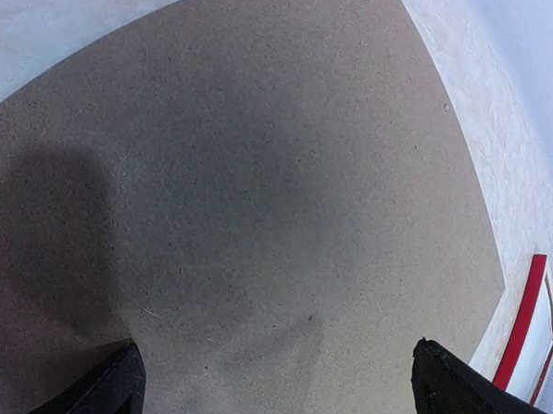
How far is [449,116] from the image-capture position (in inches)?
7.67

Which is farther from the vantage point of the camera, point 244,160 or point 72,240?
point 244,160

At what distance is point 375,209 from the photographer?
15.3cm

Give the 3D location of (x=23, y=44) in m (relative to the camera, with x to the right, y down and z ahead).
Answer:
(-0.084, -0.054, 0.077)

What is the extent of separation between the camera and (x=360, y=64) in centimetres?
15.0

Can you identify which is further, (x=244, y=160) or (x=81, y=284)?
(x=244, y=160)

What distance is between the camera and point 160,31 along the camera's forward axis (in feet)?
0.326

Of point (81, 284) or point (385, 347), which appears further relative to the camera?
point (385, 347)

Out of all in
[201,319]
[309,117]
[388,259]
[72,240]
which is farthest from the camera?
[388,259]

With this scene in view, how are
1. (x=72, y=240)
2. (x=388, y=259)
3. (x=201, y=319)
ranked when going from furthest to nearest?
1. (x=388, y=259)
2. (x=201, y=319)
3. (x=72, y=240)

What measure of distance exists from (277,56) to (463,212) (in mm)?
165

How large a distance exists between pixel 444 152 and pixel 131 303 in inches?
7.57

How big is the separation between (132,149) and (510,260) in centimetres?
34.4

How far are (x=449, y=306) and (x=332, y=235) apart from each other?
12.4cm

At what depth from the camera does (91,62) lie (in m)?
0.088

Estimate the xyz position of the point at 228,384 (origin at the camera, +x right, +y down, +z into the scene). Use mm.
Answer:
(-18, 69, 113)

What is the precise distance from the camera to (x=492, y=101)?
247mm

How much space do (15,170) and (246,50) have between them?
0.093 metres

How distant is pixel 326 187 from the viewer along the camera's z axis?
13.7cm

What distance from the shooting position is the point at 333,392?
0.464 feet

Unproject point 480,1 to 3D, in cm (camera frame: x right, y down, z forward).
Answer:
(21.0, -21.0, 24.3)

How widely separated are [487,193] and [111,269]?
0.885 ft

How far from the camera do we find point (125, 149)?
0.096 meters
